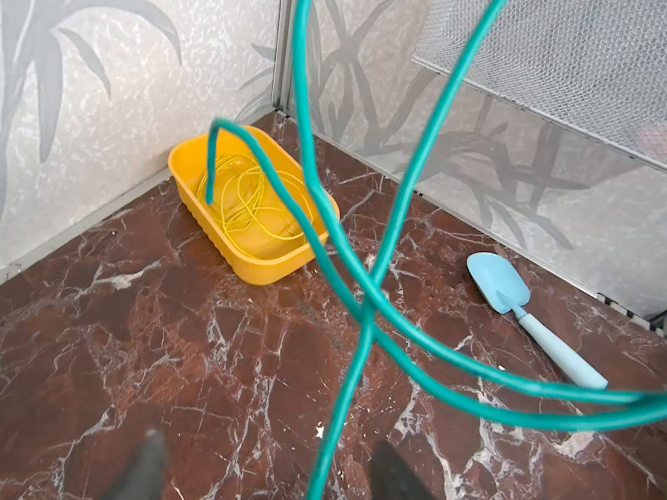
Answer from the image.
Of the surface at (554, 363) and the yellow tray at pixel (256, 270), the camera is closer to the yellow tray at pixel (256, 270).
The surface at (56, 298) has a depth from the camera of 38.7 cm.
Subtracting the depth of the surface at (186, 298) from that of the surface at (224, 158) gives 13.3 cm.
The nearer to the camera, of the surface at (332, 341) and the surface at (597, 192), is the surface at (332, 341).
